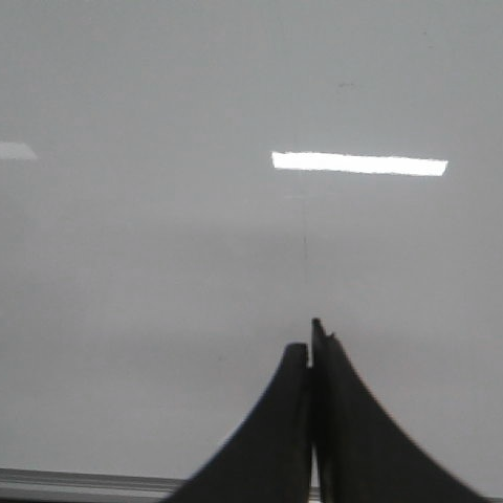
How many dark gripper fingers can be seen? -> Two dark gripper fingers can be seen.
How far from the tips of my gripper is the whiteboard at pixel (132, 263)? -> 23.1 cm.
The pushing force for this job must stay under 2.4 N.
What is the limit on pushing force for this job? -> The pushing force must stay under 2.4 N.
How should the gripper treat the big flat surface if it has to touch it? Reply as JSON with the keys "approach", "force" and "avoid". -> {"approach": "move in slowly and straight on", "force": "light", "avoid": "scraping the surface with the pointed tips"}
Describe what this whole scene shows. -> A large, smooth, pale grey surface that looks like a whiteboard fills most of the view, with a bright strip of light on it and a fainter patch at the left edge. Dark, pointed gripper fingers reach in from the bottom, where a thin rail or edge also runs across.
